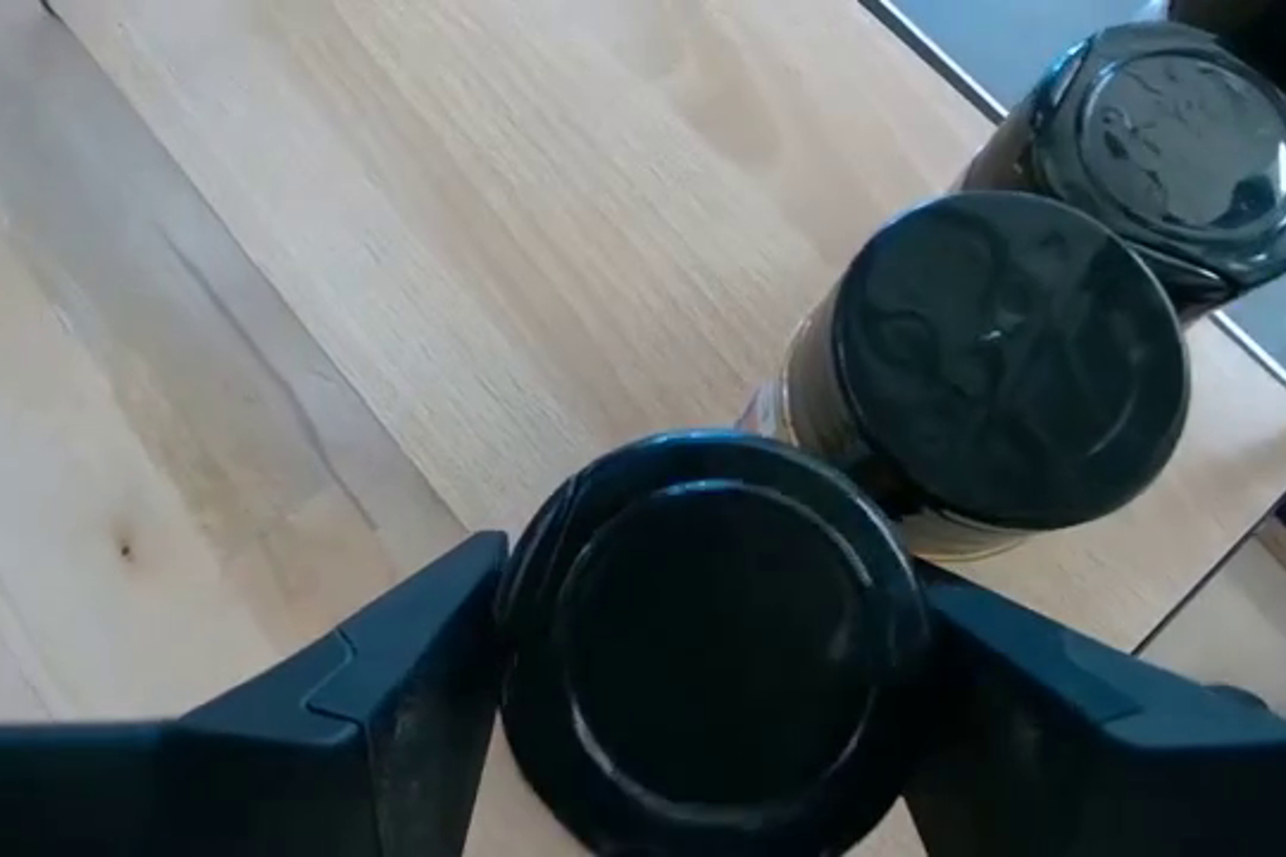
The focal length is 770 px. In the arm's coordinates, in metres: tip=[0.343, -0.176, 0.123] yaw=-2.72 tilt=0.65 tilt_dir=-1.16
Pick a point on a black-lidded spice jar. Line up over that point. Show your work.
Black-lidded spice jar: at (710, 632)
Going straight down, the gripper lands at: (679, 561)
Offset right in the image ≈ 0.001 m
Offset up in the image ≈ -0.010 m
Image right, in the arm's axes = (cos(yaw), sin(yaw)) = (cos(-2.72), sin(-2.72)) = (-0.912, -0.409)
Image up, in the arm's axes = (-sin(yaw), cos(yaw)) = (0.409, -0.912)
Move = offset right * image right + offset up * image up = 0.001 * (-0.912, -0.409) + (-0.010) * (0.409, -0.912) = (-0.005, 0.009) m
Target = tip + move = (0.343, -0.176) + (-0.005, 0.009) = (0.338, -0.167) m
Distance to move = sqrt((-0.005)^2 + 0.009^2) = 0.010 m
Lined up to begin with (within 0.02 m)? 0.010 < 0.02, so yes
